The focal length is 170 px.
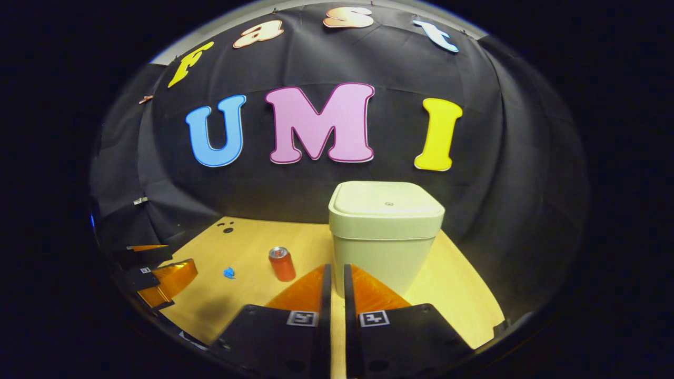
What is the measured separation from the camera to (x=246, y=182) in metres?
0.630

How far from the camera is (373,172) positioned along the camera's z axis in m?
0.570

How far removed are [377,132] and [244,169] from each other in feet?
1.689

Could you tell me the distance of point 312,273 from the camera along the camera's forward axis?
4.90 inches

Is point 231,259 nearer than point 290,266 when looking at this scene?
No

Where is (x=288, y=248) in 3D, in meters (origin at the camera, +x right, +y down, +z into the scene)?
(-0.178, 0.223, 0.584)

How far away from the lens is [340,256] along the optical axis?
0.280 metres

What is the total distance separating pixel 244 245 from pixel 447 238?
0.801 m

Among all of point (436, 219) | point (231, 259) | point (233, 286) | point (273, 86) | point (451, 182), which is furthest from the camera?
point (451, 182)

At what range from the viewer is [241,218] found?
0.819 m

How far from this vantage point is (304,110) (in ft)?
1.537

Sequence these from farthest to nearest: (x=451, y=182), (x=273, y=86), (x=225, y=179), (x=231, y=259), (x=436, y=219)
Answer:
1. (x=225, y=179)
2. (x=451, y=182)
3. (x=231, y=259)
4. (x=273, y=86)
5. (x=436, y=219)

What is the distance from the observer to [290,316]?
6.2 centimetres

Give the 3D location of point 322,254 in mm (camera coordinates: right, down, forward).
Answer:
(-49, 230, 547)

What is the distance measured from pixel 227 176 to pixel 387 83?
2.369 feet

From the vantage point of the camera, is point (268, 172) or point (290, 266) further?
point (268, 172)

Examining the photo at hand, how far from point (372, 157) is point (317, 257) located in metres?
0.416

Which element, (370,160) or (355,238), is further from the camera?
(370,160)

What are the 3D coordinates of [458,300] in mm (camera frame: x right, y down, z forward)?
(309, 304, 263)

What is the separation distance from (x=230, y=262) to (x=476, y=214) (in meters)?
1.078

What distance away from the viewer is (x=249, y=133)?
511mm

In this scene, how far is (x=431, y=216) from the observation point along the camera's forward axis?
223 mm

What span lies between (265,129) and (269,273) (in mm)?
535
